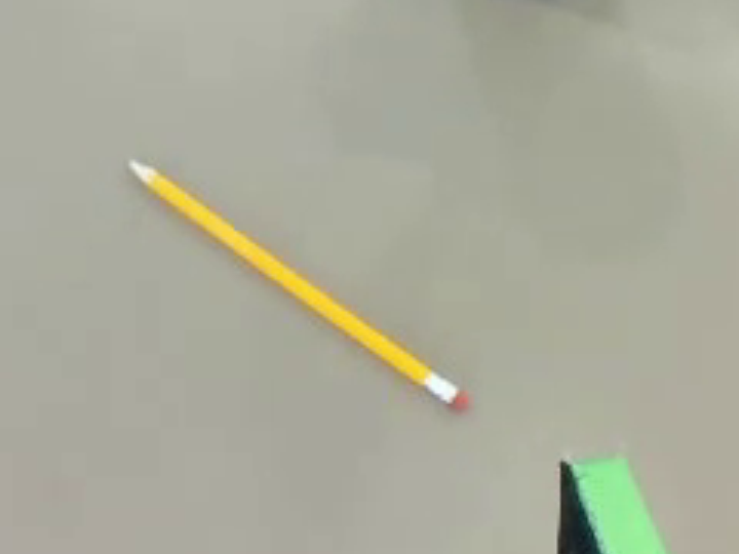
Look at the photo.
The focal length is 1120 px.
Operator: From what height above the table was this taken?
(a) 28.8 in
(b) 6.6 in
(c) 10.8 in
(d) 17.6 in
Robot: (d)
